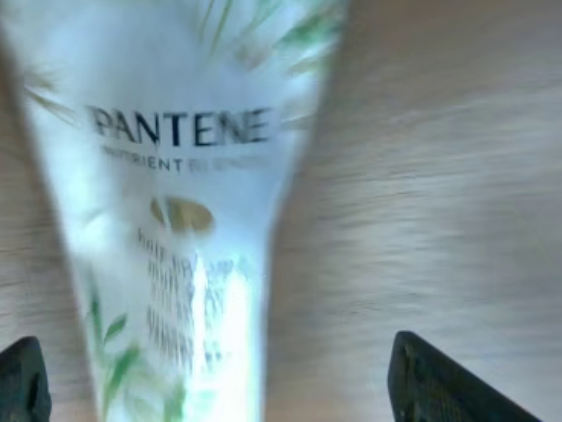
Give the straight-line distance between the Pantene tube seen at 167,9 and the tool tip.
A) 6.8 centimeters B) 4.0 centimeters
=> A) 6.8 centimeters
